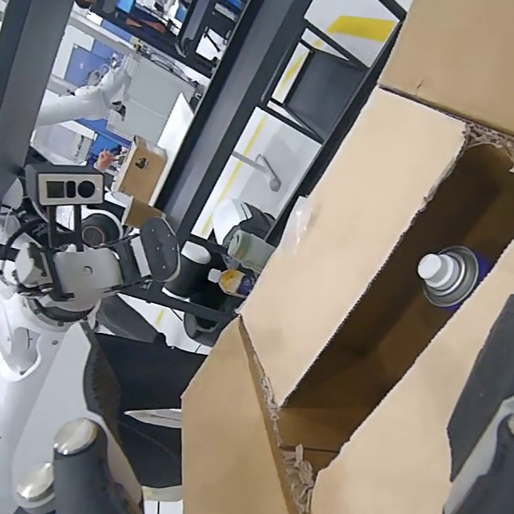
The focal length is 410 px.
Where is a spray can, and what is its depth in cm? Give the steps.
Pixel: (447, 274)
Edges: (427, 299), (468, 248)
Apparent size = sqrt((468 - 427)^2 + (299 - 248)^2) = 65 px
Physical size ≈ 4.4 cm
Distance from the camera = focal length * physical size / apparent size = 410 * 4.4 / 65 = 27.8 cm
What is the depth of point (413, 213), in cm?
23.6
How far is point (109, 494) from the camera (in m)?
0.069
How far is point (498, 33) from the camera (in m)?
0.202
